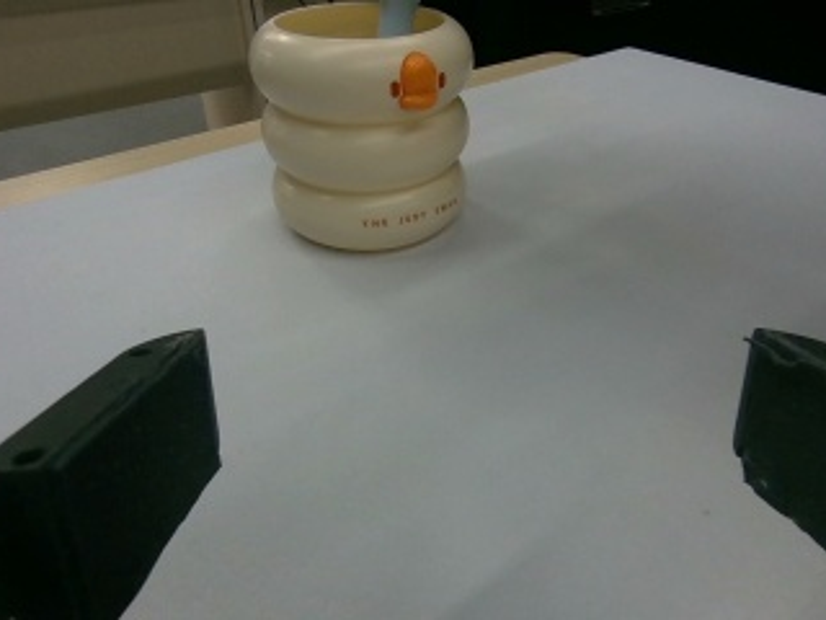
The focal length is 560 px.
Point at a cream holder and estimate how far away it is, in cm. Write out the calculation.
Position in the image: (365, 122)
Endpoints: (264, 126), (465, 126)
Span in pixels = 465 - 264 = 201 px
Real span ≈ 9.5 cm
Depth = focal length * real span / span in pixels = 560 * 9.5 / 201 = 26.5 cm
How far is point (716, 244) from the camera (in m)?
0.298
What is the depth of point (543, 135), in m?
0.414
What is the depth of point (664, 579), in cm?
15.8
